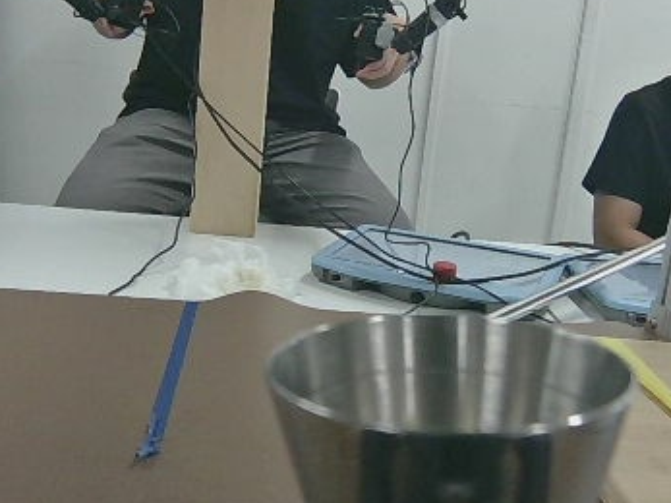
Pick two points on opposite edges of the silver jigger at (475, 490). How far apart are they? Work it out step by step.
True span ≈ 4.0 cm
Endpoints: (302, 490), (598, 490)
Apparent span = 598 − 302 = 296 px
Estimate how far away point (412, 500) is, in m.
0.111
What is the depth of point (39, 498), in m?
0.411
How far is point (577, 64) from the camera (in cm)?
263.9
